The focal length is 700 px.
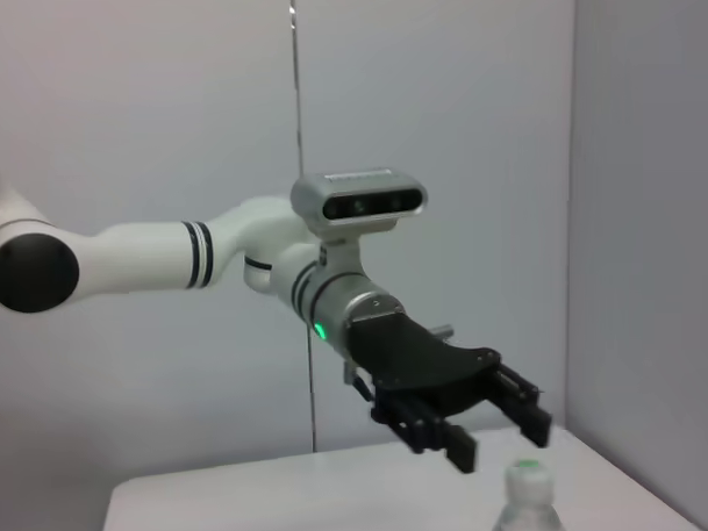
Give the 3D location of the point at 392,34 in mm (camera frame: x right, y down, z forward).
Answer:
(47, -286, 872)

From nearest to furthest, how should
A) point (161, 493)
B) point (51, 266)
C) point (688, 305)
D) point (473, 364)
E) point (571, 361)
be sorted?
point (473, 364) → point (51, 266) → point (688, 305) → point (161, 493) → point (571, 361)

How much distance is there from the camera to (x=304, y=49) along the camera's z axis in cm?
85.6

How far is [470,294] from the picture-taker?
95.4 cm

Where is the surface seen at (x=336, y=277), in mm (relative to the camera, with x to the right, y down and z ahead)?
(-13, 9, 523)

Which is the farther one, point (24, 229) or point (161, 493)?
point (161, 493)

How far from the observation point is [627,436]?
0.847m

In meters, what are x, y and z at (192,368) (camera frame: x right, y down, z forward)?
(-0.206, 0.132, 0.901)

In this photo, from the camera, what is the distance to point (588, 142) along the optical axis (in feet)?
2.929

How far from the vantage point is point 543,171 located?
940 millimetres

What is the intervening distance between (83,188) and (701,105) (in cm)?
67.2

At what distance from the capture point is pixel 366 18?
863 mm

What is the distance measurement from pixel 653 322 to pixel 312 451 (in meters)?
0.463

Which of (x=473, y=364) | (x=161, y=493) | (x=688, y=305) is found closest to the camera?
(x=473, y=364)

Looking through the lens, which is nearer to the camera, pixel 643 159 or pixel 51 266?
pixel 51 266

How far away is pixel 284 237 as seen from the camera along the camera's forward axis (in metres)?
0.590

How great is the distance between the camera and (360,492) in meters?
0.818

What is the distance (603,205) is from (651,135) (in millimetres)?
124

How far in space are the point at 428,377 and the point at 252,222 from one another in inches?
9.04

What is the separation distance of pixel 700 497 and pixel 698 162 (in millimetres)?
338

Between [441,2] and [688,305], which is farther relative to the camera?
[441,2]

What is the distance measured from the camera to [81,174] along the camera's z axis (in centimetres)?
83.1

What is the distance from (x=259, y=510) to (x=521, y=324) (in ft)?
1.408
